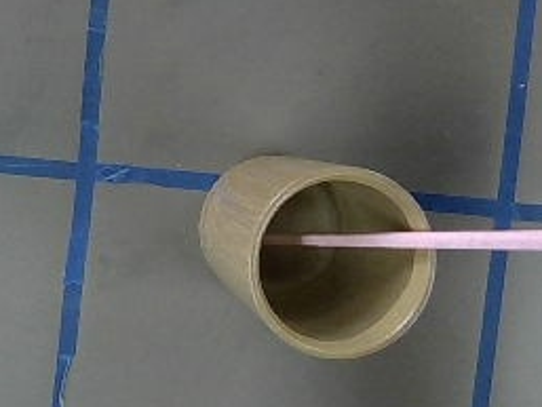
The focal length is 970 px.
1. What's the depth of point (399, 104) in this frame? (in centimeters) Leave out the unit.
55.8
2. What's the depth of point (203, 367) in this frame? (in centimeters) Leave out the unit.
54.9
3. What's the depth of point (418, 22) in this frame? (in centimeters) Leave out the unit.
55.6
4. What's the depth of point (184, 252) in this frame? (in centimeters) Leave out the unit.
54.0
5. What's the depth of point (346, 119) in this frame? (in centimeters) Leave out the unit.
55.3
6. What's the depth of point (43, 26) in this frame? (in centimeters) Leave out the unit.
51.0
